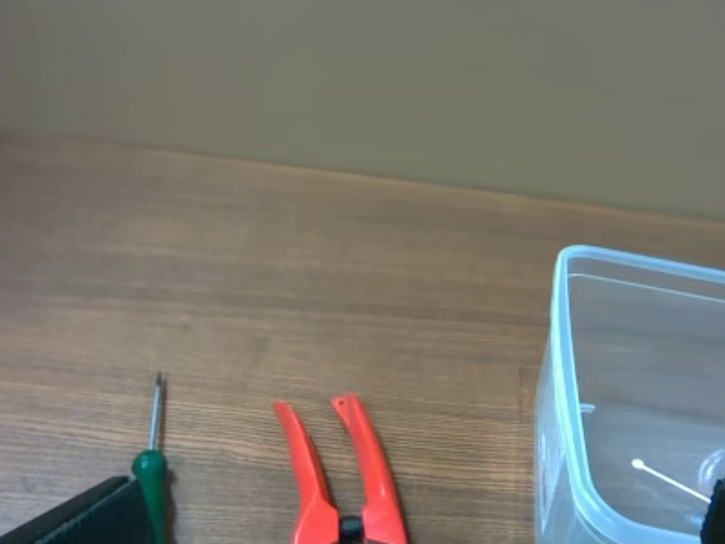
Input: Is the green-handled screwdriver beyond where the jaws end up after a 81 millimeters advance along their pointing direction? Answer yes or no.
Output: Yes
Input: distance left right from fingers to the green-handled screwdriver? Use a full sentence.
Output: The lateral offset of the green-handled screwdriver from the gripper fingertips is 132 millimeters to the left.
